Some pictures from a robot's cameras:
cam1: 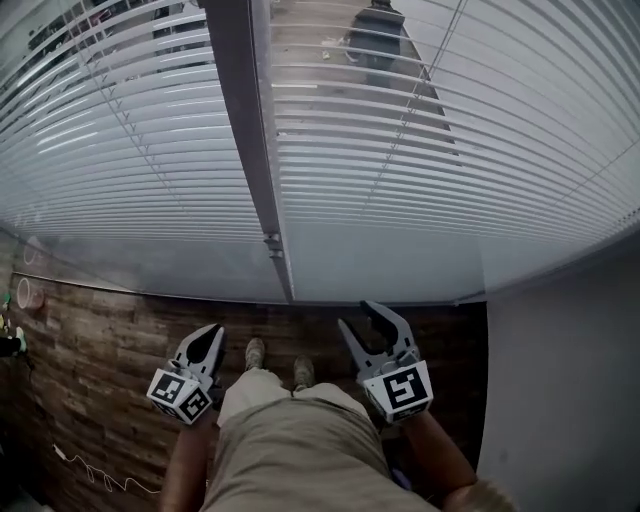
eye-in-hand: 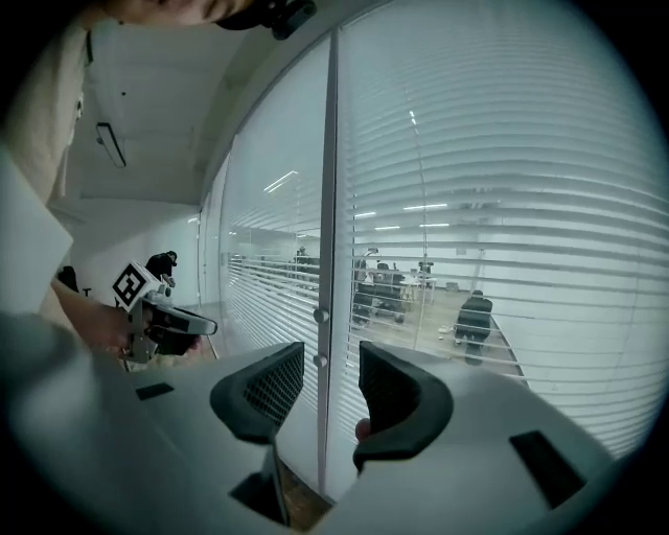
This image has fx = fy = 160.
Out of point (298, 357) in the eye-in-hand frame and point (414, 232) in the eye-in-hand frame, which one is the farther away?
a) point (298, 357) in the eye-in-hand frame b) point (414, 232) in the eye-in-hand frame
b
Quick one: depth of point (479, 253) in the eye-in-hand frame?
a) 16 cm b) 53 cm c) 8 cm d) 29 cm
a
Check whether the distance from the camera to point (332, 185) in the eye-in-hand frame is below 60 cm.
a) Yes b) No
a
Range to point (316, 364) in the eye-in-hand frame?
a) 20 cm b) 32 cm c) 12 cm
b
